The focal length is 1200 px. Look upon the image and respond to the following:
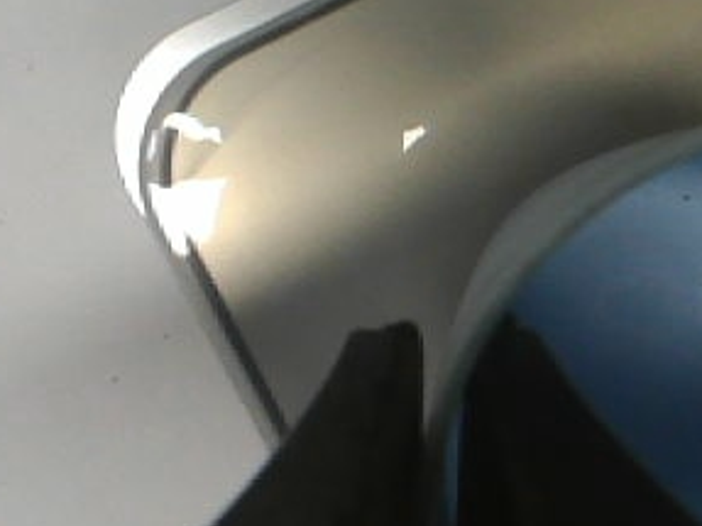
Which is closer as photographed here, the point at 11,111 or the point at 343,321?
the point at 343,321

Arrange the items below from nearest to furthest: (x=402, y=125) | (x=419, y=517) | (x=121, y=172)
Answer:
(x=419, y=517) → (x=402, y=125) → (x=121, y=172)

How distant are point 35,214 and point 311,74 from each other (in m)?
0.063

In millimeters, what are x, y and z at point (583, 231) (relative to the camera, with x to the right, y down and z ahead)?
(36, -5, 186)

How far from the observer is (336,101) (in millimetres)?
169

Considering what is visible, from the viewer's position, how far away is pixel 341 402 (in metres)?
0.107

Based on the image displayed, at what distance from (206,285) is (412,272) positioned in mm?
29

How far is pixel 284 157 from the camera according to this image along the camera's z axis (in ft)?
0.558

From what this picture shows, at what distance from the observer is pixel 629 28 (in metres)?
0.170

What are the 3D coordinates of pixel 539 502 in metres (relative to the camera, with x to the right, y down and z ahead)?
(0.013, 0.017, 0.086)

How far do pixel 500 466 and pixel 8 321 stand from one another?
0.441 ft

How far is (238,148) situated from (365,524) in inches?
3.67

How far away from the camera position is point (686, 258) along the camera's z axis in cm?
18.4

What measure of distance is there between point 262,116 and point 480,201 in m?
0.033

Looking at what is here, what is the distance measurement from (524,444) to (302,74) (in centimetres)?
8.6

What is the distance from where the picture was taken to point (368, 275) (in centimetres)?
17.2

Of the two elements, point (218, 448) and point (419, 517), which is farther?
point (218, 448)

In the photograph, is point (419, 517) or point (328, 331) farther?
point (328, 331)

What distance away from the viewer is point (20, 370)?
8.27 inches

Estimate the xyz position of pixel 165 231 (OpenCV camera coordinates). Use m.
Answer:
(-0.026, -0.005, 0.173)

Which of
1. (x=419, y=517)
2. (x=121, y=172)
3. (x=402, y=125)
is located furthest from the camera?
(x=121, y=172)

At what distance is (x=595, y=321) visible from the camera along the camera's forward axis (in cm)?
18.8

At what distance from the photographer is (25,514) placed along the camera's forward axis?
0.214m
